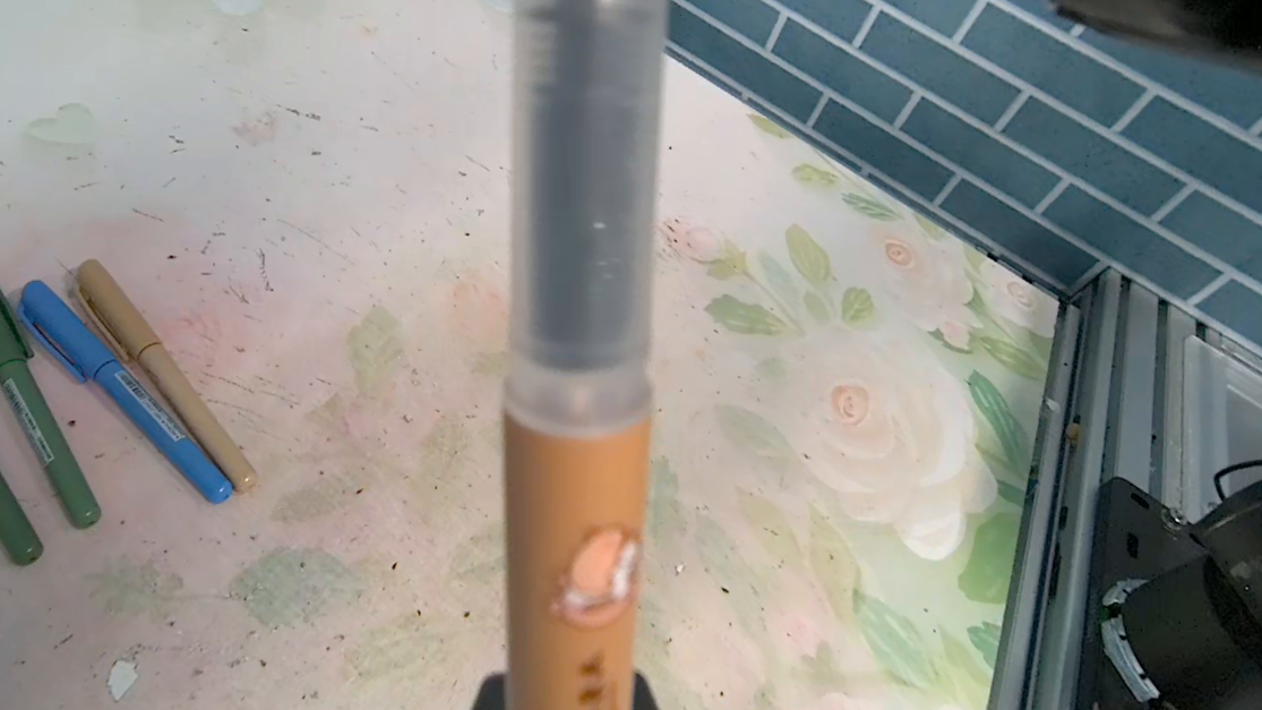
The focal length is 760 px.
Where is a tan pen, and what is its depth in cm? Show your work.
Position in the image: (100, 293)
Endpoints: (79, 267), (249, 490)
Size in pixels = √((249 - 79)² + (490 - 267)²) = 280 px
Actual size ≈ 13.7 cm
Depth = focal length · actual size / size in pixels = 760 · 13.7 / 280 = 37.2 cm
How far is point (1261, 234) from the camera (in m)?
0.543
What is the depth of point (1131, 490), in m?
0.457
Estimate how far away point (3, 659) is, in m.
0.277
